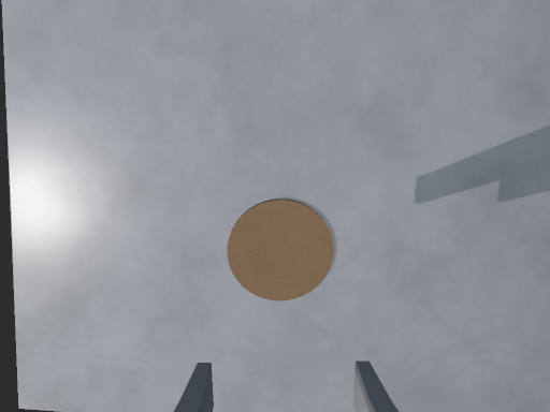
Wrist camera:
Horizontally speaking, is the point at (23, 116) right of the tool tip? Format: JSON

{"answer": false}

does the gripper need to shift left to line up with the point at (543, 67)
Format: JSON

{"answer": false}

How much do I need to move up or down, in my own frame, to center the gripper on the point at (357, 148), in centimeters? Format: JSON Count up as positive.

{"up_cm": 7.7}

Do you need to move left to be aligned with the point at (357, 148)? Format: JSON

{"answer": false}

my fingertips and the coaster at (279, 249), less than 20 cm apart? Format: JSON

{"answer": true}

